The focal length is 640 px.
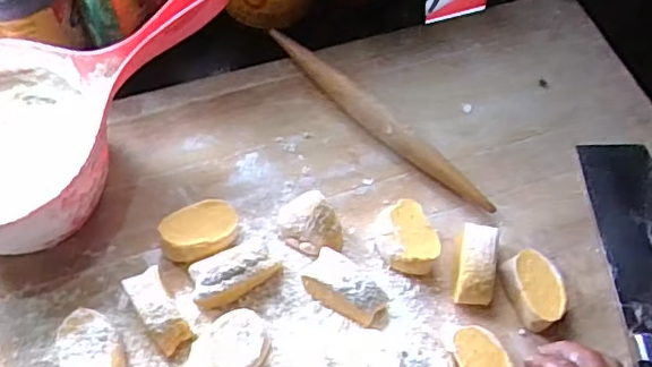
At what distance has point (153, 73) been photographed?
649 millimetres

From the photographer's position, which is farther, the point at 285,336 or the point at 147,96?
the point at 147,96

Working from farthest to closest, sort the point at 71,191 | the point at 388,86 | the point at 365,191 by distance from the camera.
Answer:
the point at 388,86, the point at 365,191, the point at 71,191

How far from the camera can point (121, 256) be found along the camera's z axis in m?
0.507

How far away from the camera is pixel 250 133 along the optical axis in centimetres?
56.2

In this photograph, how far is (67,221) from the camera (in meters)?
0.461

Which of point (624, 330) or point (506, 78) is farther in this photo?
point (506, 78)

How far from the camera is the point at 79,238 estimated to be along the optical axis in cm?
51.2

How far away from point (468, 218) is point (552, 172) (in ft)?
0.297

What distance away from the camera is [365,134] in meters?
0.569

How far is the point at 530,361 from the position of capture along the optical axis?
18.50 inches

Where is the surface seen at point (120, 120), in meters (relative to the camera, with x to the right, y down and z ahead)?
(-0.178, -0.055, 0.557)

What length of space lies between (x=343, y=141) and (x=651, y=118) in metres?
0.272

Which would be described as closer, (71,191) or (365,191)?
(71,191)

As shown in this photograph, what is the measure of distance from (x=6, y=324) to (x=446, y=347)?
1.071 feet

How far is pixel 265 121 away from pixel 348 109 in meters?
0.074

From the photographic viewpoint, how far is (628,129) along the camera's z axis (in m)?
0.566

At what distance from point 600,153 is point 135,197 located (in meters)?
0.396

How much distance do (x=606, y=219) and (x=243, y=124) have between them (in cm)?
31.6

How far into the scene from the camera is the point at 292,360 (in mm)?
470

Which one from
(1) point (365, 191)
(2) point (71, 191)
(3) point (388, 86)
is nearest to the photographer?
(2) point (71, 191)

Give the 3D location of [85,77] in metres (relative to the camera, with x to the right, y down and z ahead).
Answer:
(-0.182, -0.080, 0.486)

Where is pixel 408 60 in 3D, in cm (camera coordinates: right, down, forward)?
(7.8, -11.7, 61.1)
